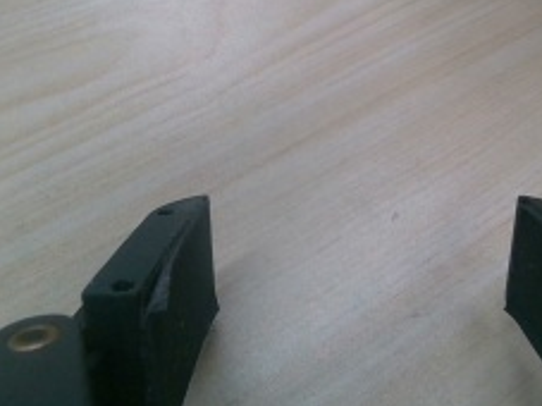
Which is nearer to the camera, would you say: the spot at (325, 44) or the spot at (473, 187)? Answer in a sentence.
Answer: Comparing the spot at (325, 44) with the spot at (473, 187), the nearer to the camera is the spot at (473, 187).
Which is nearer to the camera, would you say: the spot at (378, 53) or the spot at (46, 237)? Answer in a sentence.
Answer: Comparing the spot at (378, 53) with the spot at (46, 237), the nearer to the camera is the spot at (46, 237).
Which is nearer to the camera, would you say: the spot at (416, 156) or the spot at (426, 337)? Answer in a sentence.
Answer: Comparing the spot at (416, 156) with the spot at (426, 337), the nearer to the camera is the spot at (426, 337).
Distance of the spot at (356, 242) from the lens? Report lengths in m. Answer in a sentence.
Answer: Seen from the camera, the spot at (356, 242) lies at a depth of 0.122 m.
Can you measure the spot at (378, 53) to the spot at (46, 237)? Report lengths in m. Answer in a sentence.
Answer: The 3D distance between the spot at (378, 53) and the spot at (46, 237) comes to 0.105 m.
